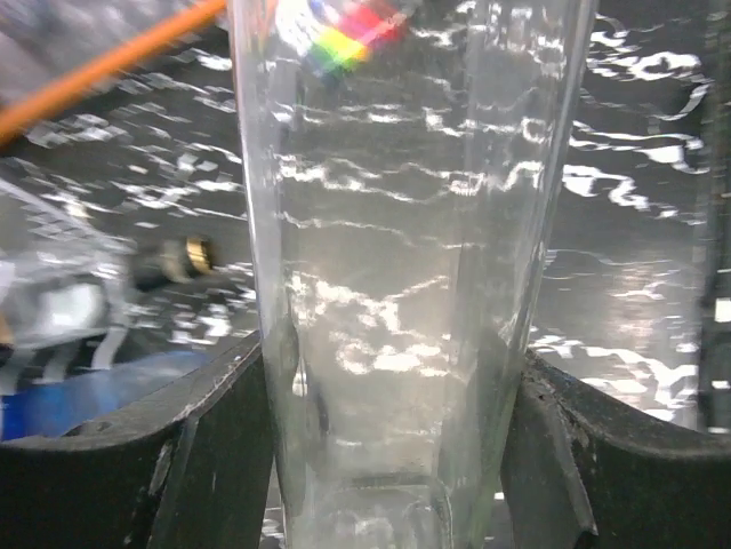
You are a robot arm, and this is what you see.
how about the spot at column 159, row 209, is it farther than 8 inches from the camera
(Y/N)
Y

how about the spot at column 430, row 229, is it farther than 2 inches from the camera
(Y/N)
Y

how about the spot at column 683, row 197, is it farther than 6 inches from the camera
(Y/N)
Y

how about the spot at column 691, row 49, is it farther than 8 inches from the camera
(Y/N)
Y

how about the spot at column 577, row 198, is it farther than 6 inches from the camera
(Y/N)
Y

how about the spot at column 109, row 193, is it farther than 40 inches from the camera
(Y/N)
N

